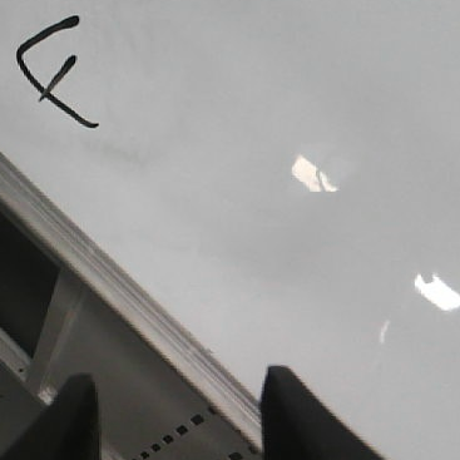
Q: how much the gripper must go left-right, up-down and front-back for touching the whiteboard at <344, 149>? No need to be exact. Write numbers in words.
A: right: three inches, up: one inch, forward: seven inches
